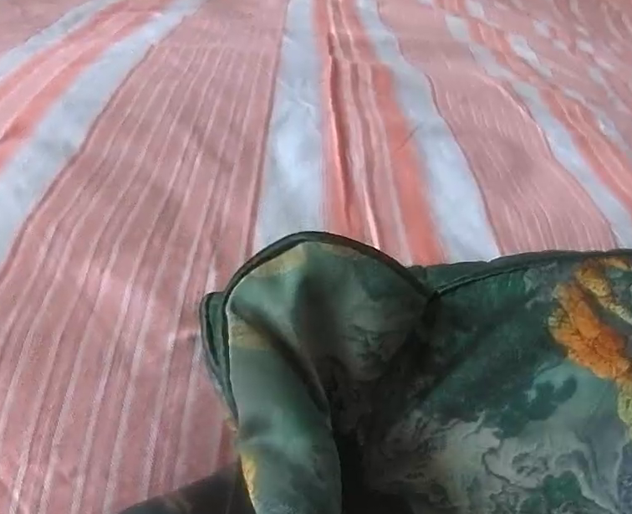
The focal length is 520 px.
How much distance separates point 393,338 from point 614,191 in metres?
0.292

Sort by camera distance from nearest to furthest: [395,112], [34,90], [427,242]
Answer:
[427,242], [34,90], [395,112]

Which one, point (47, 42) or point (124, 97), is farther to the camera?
point (47, 42)

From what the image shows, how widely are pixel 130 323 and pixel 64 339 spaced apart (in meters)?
0.023

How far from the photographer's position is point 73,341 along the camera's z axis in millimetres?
156

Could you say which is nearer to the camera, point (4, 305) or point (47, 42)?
point (4, 305)

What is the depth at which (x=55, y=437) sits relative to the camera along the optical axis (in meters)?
0.130

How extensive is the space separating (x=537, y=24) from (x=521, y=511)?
0.949 metres

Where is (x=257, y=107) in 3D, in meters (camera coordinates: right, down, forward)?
(-0.035, -0.093, 0.312)

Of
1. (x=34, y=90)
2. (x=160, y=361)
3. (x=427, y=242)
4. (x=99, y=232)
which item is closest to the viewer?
(x=160, y=361)

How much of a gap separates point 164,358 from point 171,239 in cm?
6.1

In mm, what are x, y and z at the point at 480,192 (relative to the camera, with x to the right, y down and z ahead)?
(92, -38, 280)

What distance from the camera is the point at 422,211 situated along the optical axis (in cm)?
25.2

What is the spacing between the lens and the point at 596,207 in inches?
11.96

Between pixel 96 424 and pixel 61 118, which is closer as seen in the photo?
pixel 96 424

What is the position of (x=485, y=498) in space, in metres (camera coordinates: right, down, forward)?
(0.042, 0.058, 0.113)

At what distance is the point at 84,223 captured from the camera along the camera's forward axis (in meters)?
0.202

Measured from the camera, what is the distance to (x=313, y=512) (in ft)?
0.264

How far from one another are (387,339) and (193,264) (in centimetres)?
9.3

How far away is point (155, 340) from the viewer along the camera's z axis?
0.534ft

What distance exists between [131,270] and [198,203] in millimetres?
52

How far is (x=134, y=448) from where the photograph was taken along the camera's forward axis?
13.2cm

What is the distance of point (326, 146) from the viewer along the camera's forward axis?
11.29 inches
